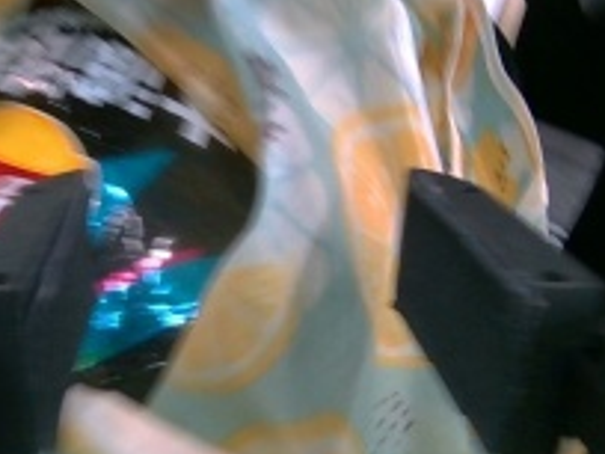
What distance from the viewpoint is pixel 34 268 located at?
72 mm

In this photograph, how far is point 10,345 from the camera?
2.65 inches

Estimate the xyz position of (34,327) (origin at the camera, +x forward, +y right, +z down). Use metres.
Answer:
(0.071, -0.031, 0.012)

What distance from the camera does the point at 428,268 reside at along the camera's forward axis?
0.099m

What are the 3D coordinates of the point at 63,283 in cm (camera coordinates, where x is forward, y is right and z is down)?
(8.1, -3.1, 0.8)

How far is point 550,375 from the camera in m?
0.081

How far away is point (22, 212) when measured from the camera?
87mm

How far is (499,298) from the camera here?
82mm

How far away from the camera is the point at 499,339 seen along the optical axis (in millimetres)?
82

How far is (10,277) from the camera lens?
70 millimetres

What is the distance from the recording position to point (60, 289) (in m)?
0.080
